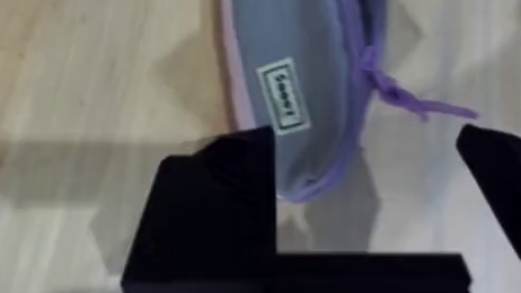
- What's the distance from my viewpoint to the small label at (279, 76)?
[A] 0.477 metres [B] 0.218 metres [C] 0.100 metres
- [B]
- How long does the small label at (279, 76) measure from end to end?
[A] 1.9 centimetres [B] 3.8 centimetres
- [B]
